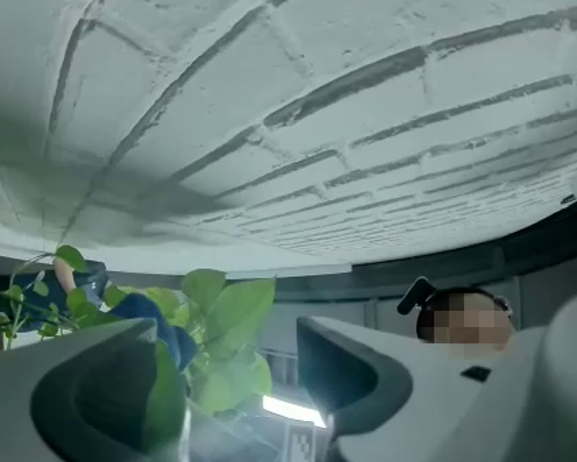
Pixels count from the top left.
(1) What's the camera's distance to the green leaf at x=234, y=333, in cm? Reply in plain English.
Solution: The image puts the green leaf at x=234, y=333 at a depth of 36.5 centimeters.
